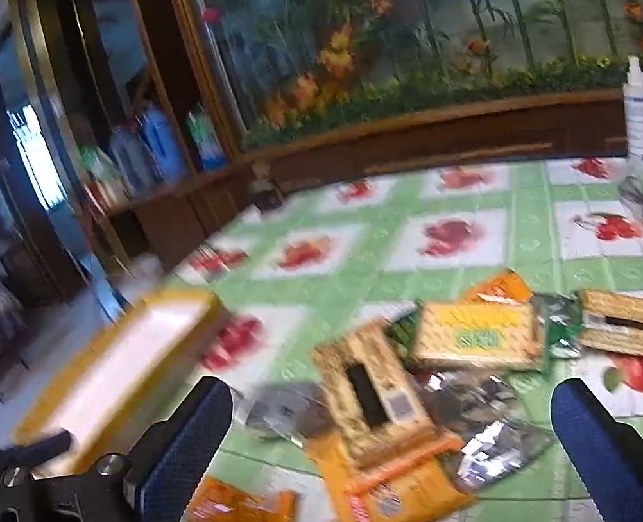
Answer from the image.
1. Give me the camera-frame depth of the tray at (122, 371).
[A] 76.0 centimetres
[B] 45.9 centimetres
[B]
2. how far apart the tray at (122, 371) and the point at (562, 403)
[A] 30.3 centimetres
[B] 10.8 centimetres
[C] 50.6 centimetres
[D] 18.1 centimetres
[C]
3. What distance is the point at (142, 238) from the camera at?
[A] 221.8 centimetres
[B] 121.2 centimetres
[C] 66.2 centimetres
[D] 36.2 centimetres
[A]
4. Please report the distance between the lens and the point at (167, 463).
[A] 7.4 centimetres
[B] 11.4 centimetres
[A]
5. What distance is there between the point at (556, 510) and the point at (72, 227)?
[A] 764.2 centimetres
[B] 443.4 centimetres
[B]
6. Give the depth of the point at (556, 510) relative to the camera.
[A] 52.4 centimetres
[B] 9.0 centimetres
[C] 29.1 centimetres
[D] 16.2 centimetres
[D]
